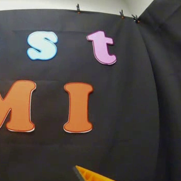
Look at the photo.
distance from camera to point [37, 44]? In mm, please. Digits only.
1010

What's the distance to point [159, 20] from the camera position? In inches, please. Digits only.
39.7

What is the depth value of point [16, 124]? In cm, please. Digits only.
80.2

